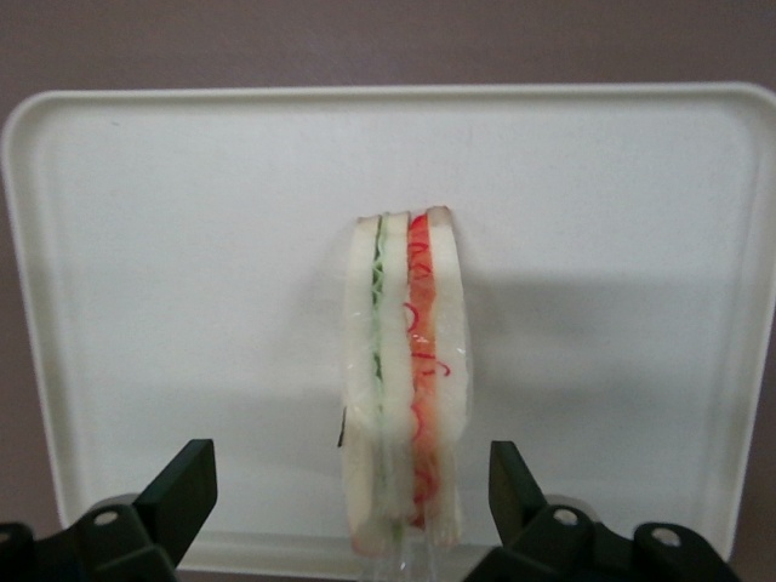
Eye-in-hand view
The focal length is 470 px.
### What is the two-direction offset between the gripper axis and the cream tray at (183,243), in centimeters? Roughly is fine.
Go 10 cm left and 7 cm up.

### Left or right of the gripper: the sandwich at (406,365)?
It's right for the sandwich at (406,365).

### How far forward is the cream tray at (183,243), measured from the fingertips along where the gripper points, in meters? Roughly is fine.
0.09 m along the approach axis.

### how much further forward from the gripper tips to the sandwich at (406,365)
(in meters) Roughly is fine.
Approx. 0.02 m.

